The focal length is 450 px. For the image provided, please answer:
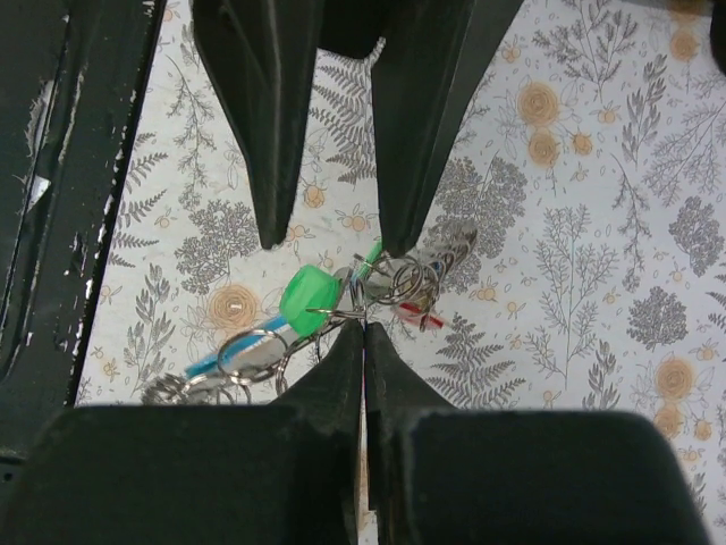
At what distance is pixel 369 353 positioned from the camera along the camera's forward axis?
11.4 centimetres

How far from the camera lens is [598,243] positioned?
0.410 metres

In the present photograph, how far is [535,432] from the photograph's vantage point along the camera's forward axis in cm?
3.3

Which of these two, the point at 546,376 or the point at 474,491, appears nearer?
the point at 474,491

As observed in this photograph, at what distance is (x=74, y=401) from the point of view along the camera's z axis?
0.359 meters

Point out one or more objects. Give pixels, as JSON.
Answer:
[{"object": "keyring", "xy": [398, 279]}]

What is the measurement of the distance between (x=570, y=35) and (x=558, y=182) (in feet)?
0.452

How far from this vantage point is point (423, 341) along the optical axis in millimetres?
391

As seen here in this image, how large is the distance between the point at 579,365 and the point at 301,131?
15.24 inches

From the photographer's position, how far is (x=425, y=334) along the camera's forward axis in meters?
0.391

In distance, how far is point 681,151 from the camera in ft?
1.378

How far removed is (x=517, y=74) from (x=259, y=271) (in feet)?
0.960

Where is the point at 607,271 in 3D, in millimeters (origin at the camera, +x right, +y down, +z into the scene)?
(224, -5, 411)

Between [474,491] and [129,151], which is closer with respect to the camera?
[474,491]

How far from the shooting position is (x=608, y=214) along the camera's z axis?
41.1cm

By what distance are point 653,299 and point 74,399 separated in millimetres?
519

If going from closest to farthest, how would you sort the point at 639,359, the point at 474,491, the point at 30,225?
the point at 474,491 < the point at 30,225 < the point at 639,359

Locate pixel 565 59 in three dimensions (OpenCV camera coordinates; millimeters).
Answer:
(184, -202, 407)
